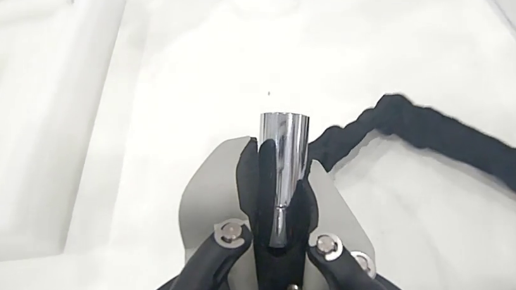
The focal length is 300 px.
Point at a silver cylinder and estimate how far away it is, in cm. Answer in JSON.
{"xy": [287, 130], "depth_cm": 11.4}
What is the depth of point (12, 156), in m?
0.19
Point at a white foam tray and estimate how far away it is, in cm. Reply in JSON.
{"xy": [0, 81], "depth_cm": 24.5}
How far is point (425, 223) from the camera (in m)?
0.19
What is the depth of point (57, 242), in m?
0.20
